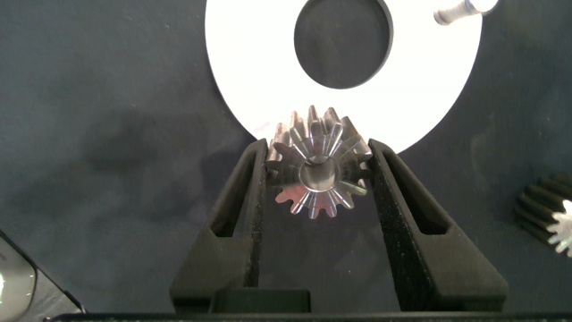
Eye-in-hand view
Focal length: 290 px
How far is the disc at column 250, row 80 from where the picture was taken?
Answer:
roughly 5.9 in
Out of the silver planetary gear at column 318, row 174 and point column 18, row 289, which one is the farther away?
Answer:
point column 18, row 289
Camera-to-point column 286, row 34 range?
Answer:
roughly 5.7 in
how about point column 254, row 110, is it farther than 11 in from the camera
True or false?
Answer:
false
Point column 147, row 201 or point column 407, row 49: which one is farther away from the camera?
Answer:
point column 147, row 201
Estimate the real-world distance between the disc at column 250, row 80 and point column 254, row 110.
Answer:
roughly 0.6 in
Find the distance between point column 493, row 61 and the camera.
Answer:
roughly 6.0 in
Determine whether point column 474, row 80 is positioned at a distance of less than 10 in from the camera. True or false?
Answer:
true
